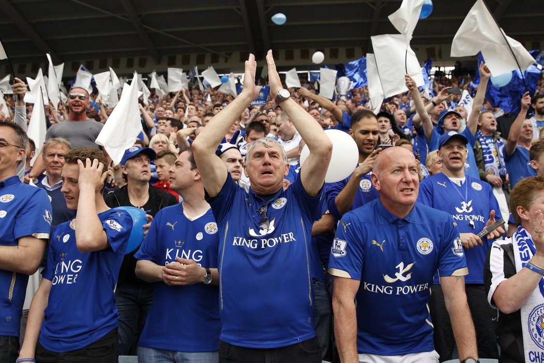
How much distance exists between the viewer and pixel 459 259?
2.54m

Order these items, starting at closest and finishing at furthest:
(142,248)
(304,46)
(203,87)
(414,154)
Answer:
(142,248) → (414,154) → (203,87) → (304,46)

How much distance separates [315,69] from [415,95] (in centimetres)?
1851

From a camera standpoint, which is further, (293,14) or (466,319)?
(293,14)

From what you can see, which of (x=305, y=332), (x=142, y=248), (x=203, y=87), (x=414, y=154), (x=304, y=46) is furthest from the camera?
(x=304, y=46)

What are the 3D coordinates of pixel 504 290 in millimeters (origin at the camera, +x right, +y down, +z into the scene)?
(1173, 551, 2273)

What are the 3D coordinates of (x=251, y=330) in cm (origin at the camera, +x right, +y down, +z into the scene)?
(-11, 75, 228)

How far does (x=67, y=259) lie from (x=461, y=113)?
18.0 feet

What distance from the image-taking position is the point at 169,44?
74.0 ft

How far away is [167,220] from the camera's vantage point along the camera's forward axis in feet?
9.98

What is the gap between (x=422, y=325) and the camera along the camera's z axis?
2543 mm

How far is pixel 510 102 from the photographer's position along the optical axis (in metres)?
7.00

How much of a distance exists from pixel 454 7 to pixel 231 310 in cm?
1955

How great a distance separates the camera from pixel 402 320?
247cm

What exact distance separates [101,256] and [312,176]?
1.29 m

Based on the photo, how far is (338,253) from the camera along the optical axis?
251cm

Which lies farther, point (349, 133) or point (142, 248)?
point (349, 133)

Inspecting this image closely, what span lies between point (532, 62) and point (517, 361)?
439 cm

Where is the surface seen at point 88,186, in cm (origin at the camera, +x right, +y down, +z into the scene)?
(-105, 3, 258)

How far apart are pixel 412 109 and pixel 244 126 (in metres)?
2.80

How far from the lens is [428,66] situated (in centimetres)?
1021

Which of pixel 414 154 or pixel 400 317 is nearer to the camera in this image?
pixel 400 317

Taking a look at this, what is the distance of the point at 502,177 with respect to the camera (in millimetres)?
5621
